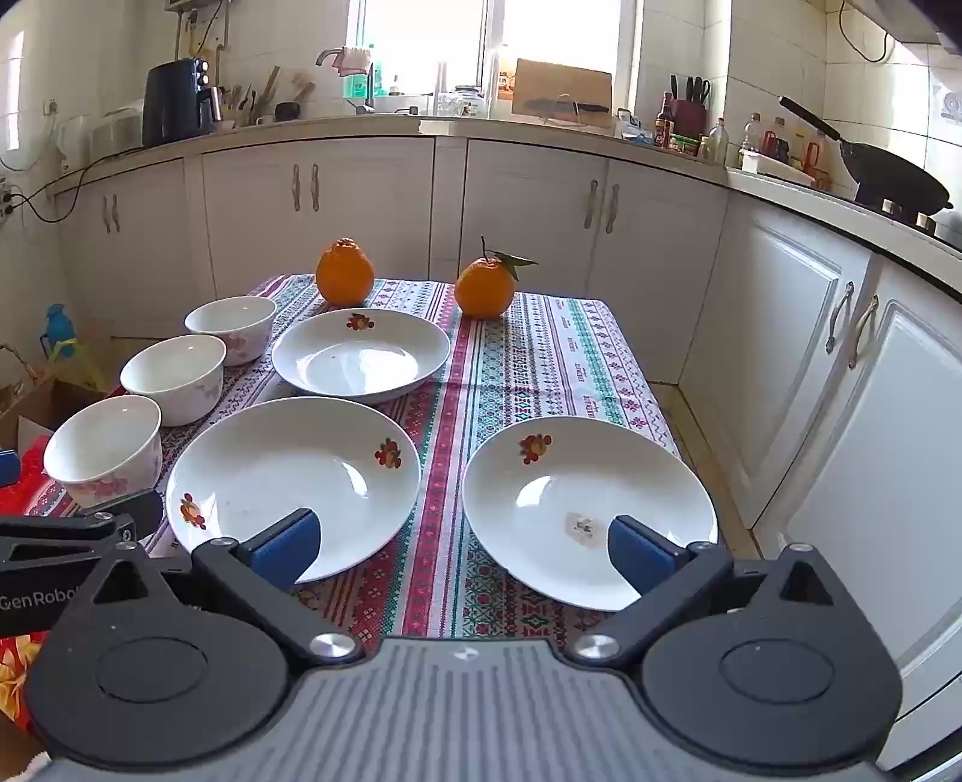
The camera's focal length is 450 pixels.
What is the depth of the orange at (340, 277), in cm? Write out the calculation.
True size ≈ 7.9 cm
Edge pixels: (320, 293), (367, 257)
Size in pixels = √((367 - 320)² + (293 - 257)²) = 59 px
Distance = focal length × true size / size in pixels = 450 × 7.9 / 59 = 60.3 cm
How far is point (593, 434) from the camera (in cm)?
35.9
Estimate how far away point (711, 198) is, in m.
1.028
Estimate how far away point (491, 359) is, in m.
0.507
